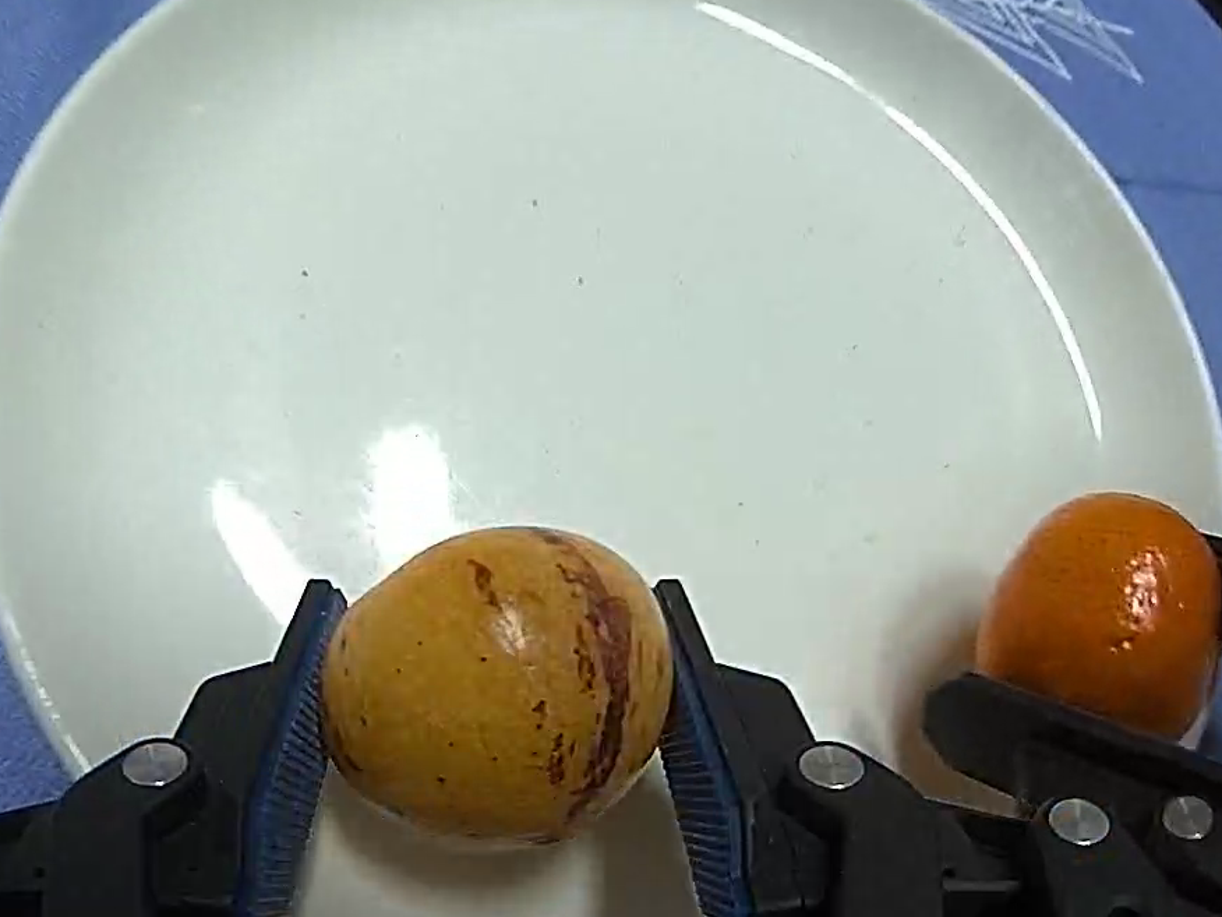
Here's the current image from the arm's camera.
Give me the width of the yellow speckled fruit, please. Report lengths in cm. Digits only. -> 4.0
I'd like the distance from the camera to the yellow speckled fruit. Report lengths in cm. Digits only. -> 8.5
